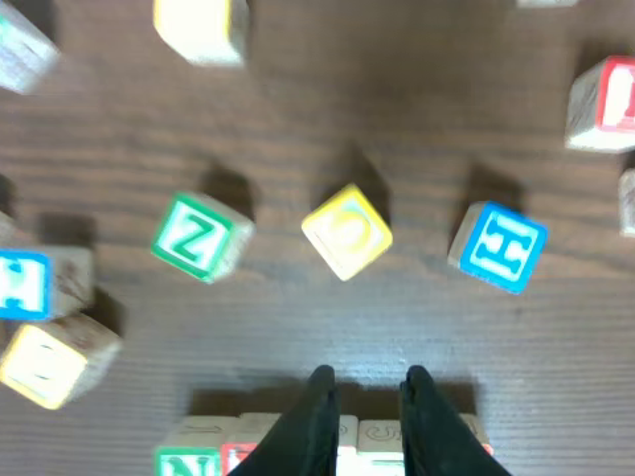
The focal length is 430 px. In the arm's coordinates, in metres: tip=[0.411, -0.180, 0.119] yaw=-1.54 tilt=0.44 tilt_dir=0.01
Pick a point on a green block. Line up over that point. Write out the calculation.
Green block: pixel (205, 232)
Spot straight below the gripper: (361, 300)
Offset right in the picture ≈ -0.067 m
Offset up in the picture ≈ 0.033 m
Picture right, in the arm's axes = (cos(yaw), sin(yaw)) = (cos(-1.54), sin(-1.54)) = (0.031, -1.000)
Picture up, in the arm's axes = (-sin(yaw), cos(yaw)) = (1.000, 0.031)
Move = offset right × picture right + offset up × picture up = -0.067 × (0.031, -1.000) + 0.033 × (1.000, 0.031) = (0.031, 0.068) m
Target = tip + move = (0.411, -0.180) + (0.031, 0.068) = (0.442, -0.112) m
Length of the move = √(0.031² + 0.068²) = 0.075 m
Lined up already (within 0.02 m)? 0.075 ≥ 0.02, so no
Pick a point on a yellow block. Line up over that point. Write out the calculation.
Yellow block: pixel (40, 368)
Spot straight below the gripper: (361, 300)
Offset right in the picture ≈ -0.143 m
Offset up in the picture ≈ -0.029 m
Picture right, in the arm's axes = (cos(yaw), sin(yaw)) = (cos(-1.54), sin(-1.54)) = (0.031, -1.000)
Picture up, in the arm's axes = (-sin(yaw), cos(yaw)) = (1.000, 0.031)
Move = offset right × picture right + offset up × picture up = -0.143 × (0.031, -1.000) + (-0.029) × (1.000, 0.031) = (-0.033, 0.142) m
Target = tip + move = (0.411, -0.180) + (-0.033, 0.142) = (0.378, -0.038) m
Length of the move = √((-0.033)² + 0.142²) = 0.146 m
Lined up already (within 0.02 m)? 0.146 ≥ 0.02, so no
